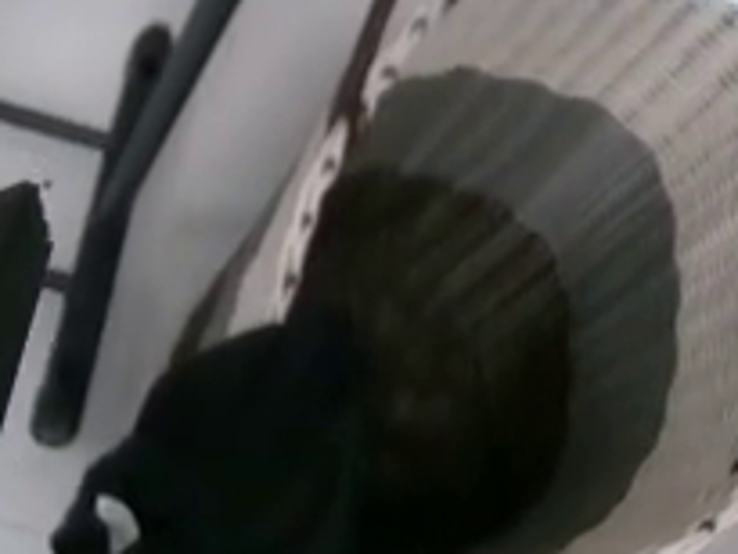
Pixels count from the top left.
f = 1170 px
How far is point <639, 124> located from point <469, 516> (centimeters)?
about 35.7 cm
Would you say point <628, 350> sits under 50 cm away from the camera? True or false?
false
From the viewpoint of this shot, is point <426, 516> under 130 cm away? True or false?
true
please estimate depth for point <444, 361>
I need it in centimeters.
about 108.4 cm
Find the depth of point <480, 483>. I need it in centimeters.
about 101.4 cm
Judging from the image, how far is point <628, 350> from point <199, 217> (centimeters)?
about 40.4 cm
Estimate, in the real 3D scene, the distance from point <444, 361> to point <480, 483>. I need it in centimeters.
about 12.5 cm
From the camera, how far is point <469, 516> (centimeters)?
about 99.5 cm
